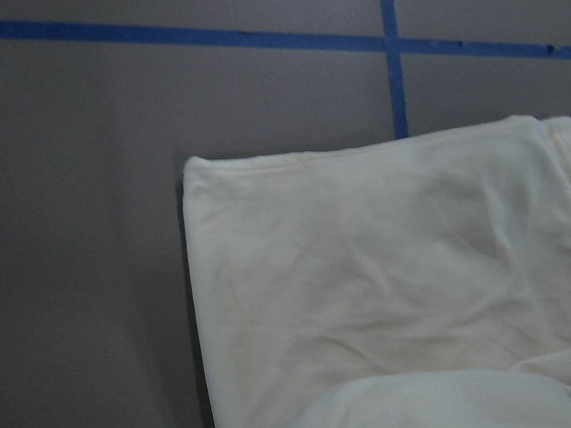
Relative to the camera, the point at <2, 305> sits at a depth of 0.241 m.
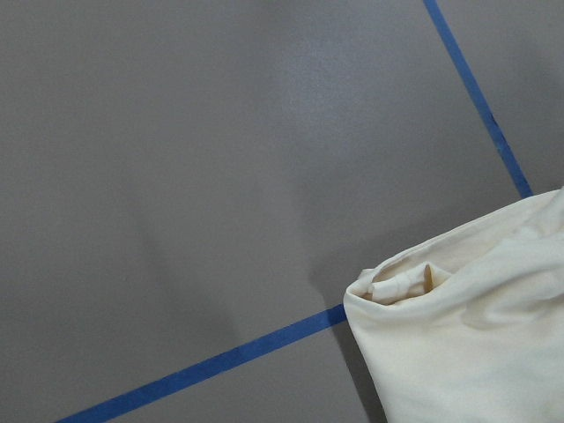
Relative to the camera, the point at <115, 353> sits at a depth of 0.228 m.
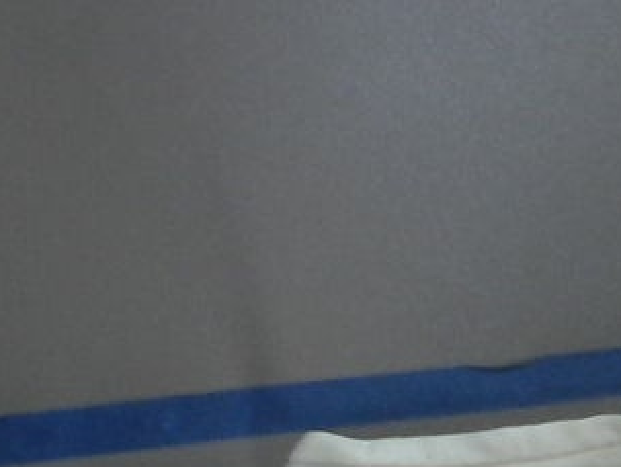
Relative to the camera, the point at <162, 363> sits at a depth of 0.194 m.
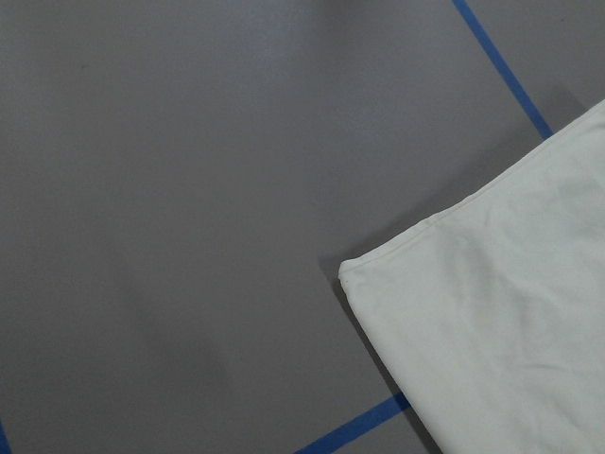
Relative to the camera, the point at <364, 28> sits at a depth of 0.327 m.
